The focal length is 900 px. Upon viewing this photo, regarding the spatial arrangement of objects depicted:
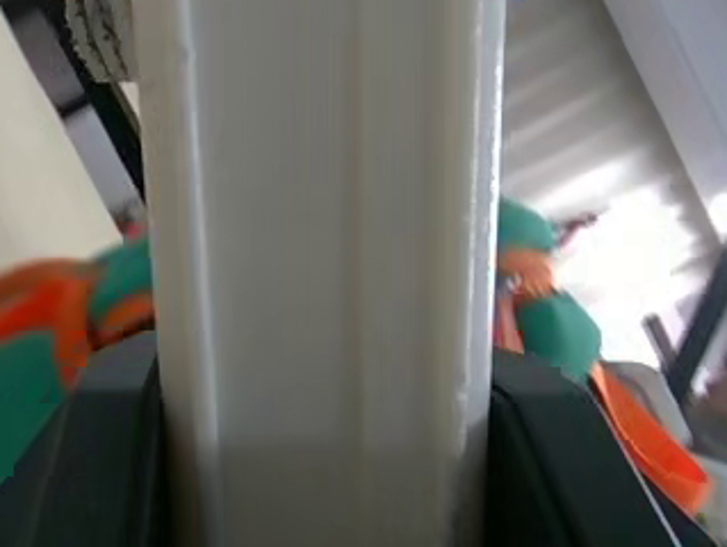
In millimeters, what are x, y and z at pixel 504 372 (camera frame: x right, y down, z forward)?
(12, 9, 81)

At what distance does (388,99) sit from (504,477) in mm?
31

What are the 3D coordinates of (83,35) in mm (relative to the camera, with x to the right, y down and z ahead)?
(-26, -22, 79)

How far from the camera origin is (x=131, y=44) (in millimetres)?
78

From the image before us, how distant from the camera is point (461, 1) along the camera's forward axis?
71 mm

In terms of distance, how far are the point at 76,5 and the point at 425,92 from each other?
33 millimetres

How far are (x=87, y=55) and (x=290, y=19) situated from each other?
2.2 cm

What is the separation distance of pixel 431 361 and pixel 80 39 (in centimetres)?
4.3

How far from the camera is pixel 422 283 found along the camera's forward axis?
0.07 meters

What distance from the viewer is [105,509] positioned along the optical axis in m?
0.06

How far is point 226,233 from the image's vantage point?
70 millimetres

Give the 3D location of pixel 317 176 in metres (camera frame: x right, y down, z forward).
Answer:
(-0.004, -0.008, 0.071)

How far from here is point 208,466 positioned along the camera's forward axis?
2.83 inches

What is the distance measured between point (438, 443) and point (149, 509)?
2.4 centimetres

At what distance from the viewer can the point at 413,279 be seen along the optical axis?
71 mm

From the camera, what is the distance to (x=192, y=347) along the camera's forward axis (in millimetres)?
70

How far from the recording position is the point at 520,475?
70 millimetres
